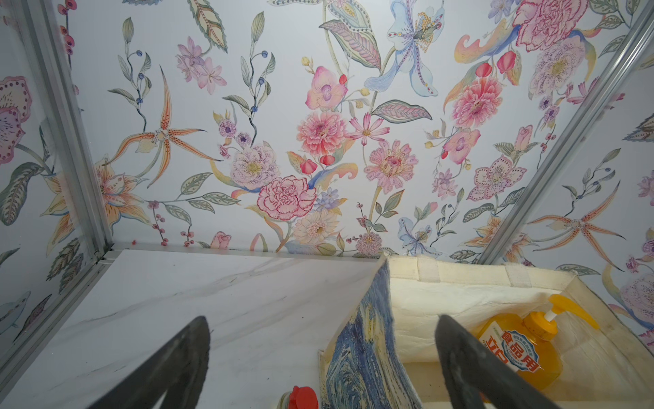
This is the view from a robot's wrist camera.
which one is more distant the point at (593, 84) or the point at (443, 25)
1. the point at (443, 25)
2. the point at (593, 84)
2
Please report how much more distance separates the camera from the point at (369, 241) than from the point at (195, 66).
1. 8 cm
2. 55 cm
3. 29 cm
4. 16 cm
3
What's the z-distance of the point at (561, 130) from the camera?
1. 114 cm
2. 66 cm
2
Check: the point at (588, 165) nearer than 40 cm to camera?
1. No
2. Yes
1
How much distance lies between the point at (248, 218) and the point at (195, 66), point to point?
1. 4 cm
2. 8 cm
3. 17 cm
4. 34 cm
4
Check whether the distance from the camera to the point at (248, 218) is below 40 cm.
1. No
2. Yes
1
